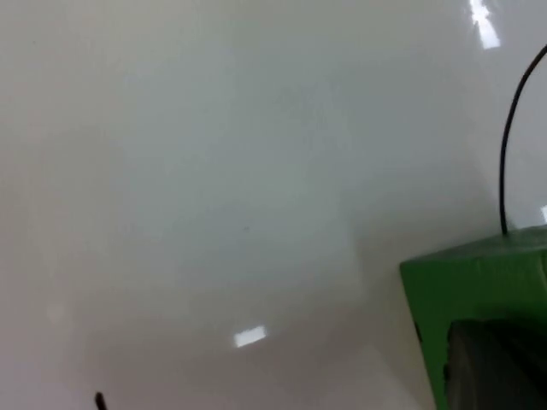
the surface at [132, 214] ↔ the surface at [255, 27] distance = 0.066 meters
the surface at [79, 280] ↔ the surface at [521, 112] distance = 0.154 meters
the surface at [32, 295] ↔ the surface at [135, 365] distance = 0.029 meters
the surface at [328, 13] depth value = 0.164 meters
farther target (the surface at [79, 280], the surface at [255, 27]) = the surface at [255, 27]
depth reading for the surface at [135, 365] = 0.129 meters
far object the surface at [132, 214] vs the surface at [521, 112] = the surface at [521, 112]
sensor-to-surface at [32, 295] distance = 0.124 meters
